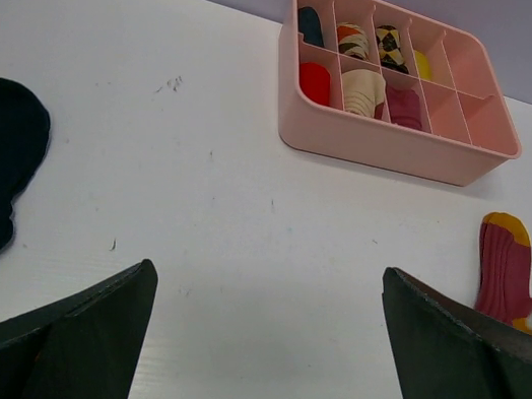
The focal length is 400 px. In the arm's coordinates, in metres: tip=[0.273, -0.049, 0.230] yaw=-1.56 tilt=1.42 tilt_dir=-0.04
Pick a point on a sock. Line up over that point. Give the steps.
Sock: pixel (4, 120)
Spot straight below the gripper: (186, 373)
Gap right in the image: about -0.198 m
Gap up in the image: about 0.203 m
Image right, in the arm's axes = (cos(yaw), sin(yaw)) = (cos(-1.56), sin(-1.56)) = (0.011, -1.000)
Image up, in the arm's axes = (-sin(yaw), cos(yaw)) = (1.000, 0.011)
Move = gap right * image right + gap up * image up = -0.198 * (0.011, -1.000) + 0.203 * (1.000, 0.011) = (0.201, 0.200) m
Target = tip + move = (0.273, -0.049) + (0.201, 0.200) = (0.474, 0.151) m
Distance to move = sqrt(0.201^2 + 0.200^2) = 0.284 m
Lined up to begin with (within 0.02 m)? 0.284 >= 0.02, so no
